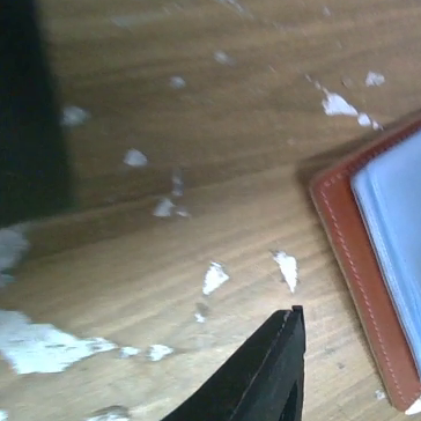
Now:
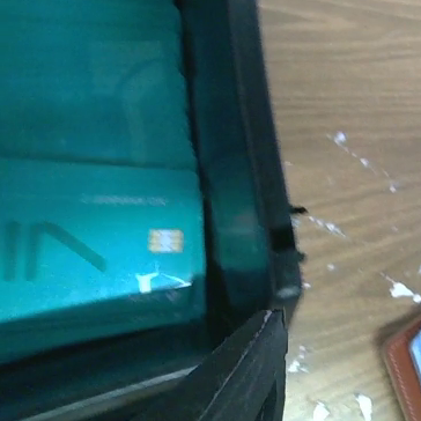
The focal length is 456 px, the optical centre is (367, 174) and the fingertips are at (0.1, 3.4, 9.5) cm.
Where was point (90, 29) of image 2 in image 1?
out of view
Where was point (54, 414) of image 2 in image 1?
out of view
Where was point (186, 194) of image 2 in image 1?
out of view
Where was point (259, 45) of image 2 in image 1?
out of view
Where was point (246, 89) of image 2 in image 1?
out of view
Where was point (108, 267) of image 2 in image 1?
out of view
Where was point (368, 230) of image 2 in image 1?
[283, 8]
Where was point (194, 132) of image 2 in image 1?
out of view
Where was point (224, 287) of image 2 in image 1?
out of view
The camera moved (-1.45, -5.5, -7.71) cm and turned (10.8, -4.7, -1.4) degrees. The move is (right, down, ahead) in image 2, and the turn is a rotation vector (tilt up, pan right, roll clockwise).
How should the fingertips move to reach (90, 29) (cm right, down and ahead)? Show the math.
Match in image 1: out of view, so can't triangulate
Depth ≈ 16.7 cm
Right of the camera ≈ -10.3 cm
Down from the camera ≈ -5.4 cm
Offset = (right, down, depth) - fingertips = (-10.3, -5.4, 16.7) - (0.1, 3.4, 9.5) = (-10.4, -8.8, 7.2) cm
Would closing now pinch that exact spot? no
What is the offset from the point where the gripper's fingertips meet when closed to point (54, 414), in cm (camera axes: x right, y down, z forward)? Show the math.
Match in image 1: out of view, so can't triangulate
Depth ≈ 12.6 cm
Right of the camera ≈ -8.8 cm
Down from the camera ≈ 6.7 cm
Offset = (right, down, depth) - fingertips = (-8.8, 6.7, 12.6) - (0.1, 3.4, 9.5) = (-8.9, 3.3, 3.1) cm
Would closing now pinch that exact spot? no
